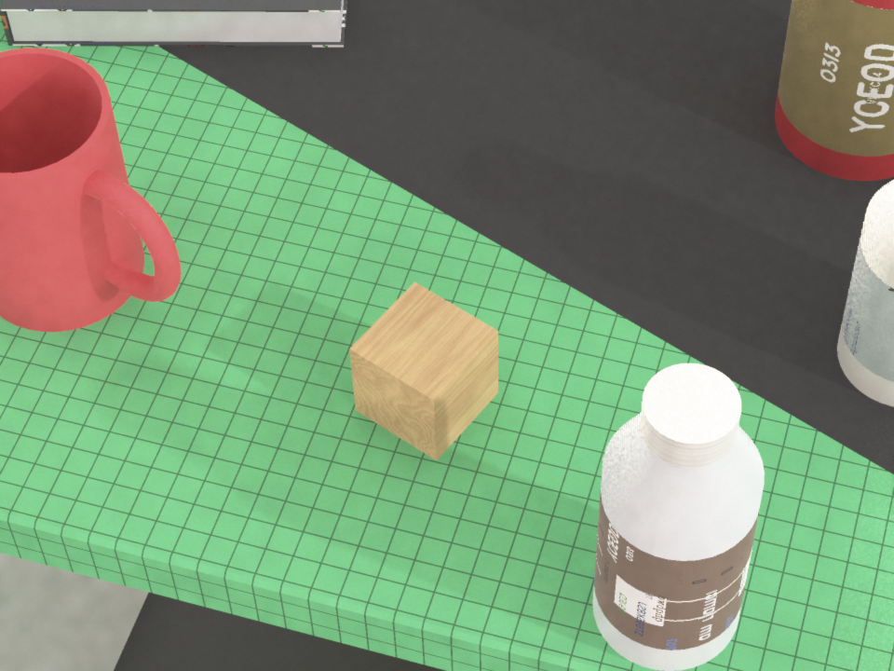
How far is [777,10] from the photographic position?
2.933 feet

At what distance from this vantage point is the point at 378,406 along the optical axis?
0.755 m

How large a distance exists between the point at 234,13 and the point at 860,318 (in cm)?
30.6

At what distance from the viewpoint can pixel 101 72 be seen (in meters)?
0.880

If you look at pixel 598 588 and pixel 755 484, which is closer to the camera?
pixel 755 484

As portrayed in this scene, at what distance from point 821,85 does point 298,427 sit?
24.6cm

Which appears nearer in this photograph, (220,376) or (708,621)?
(708,621)

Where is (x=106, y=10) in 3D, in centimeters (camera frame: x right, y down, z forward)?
(-14.6, -13.9, 87.3)

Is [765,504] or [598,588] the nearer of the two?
[598,588]

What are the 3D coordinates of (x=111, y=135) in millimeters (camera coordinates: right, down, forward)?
(-123, -73, 747)

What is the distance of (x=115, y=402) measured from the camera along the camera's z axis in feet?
2.538

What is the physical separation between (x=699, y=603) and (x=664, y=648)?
0.030m

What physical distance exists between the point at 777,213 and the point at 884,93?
0.066 m

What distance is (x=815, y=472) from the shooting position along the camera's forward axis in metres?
0.748

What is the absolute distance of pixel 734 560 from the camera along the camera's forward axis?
653mm

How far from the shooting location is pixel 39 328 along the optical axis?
793 mm

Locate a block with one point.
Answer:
(425,370)

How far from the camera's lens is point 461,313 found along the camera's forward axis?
0.747 metres
